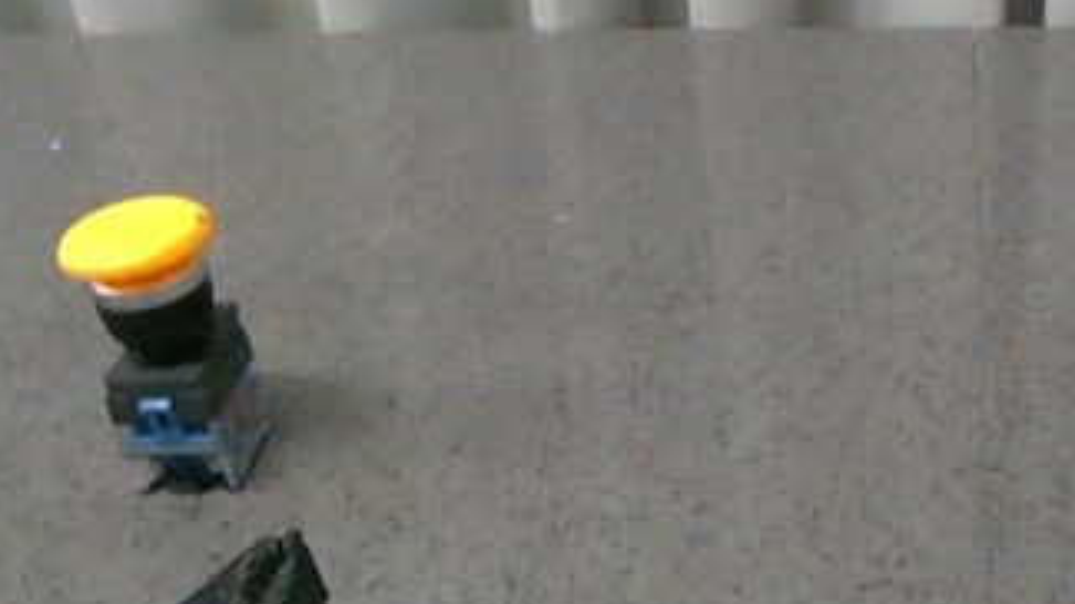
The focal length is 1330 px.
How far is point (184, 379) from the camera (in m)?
0.35
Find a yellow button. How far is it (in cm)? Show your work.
Location: (144, 240)
Opposite edges: (56, 252), (211, 234)
Span in the image = √((211 − 56)² + (252 − 234)²) = 156 px
Actual span ≈ 3.8 cm
Distance = focal length × actual span ÷ span in the image = 1330 × 3.8 ÷ 156 = 32.4 cm
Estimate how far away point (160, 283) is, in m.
0.33
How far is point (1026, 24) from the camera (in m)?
0.66
